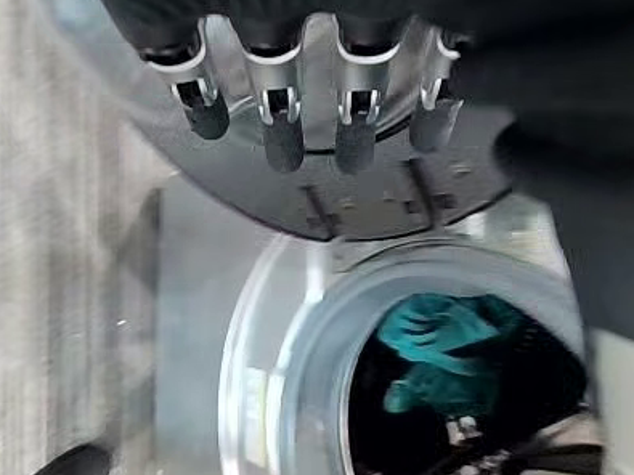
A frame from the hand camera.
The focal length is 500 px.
Input: Which of these is closer to the viewer: the spot at (129, 451) or the spot at (560, 106)?
Output: spot at (560, 106)
Input: Of the spot at (34, 114) and the spot at (379, 8), which one is farther from the camera?
Output: spot at (34, 114)
Input: nearer the camera? the spot at (36, 339) or the spot at (599, 196)
Output: spot at (599, 196)
Input: Quick one: depth of the spot at (74, 308), in millimetres?
Output: 581
